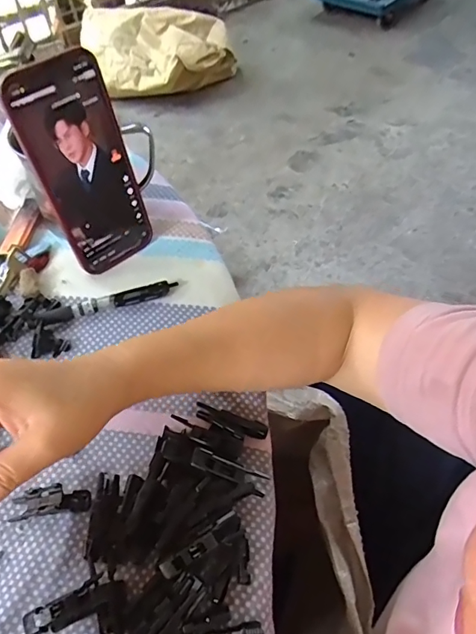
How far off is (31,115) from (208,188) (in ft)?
5.155

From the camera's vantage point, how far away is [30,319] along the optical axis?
38.1 centimetres

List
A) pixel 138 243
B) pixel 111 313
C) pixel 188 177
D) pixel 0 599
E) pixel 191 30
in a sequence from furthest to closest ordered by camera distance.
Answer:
pixel 191 30 > pixel 188 177 > pixel 138 243 > pixel 111 313 > pixel 0 599

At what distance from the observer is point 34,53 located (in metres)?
2.476

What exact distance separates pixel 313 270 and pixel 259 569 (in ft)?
4.494

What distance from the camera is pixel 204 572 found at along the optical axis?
27.0 cm

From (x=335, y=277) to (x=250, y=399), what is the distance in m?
1.284

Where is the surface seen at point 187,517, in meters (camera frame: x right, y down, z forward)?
(-0.032, 0.127, 0.273)

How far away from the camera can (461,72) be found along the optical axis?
7.636 ft

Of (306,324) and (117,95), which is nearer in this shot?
(306,324)

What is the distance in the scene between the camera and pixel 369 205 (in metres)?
1.831

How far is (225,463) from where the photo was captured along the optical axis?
0.970 ft

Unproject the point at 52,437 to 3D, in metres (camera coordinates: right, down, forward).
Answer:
(-0.095, 0.062, 0.226)

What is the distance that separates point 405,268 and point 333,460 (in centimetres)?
122.6

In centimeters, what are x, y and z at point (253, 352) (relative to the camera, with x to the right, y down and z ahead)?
(1.0, 2.7, 32.7)

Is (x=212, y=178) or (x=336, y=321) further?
(x=212, y=178)

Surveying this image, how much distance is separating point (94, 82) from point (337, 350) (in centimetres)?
26.9

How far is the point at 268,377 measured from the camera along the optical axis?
33.8 centimetres

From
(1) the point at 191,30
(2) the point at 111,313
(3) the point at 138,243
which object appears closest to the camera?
(2) the point at 111,313

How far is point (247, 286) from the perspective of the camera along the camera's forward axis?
5.039 feet

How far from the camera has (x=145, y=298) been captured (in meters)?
0.405

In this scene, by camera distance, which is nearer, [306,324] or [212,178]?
[306,324]

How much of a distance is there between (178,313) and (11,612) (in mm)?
251
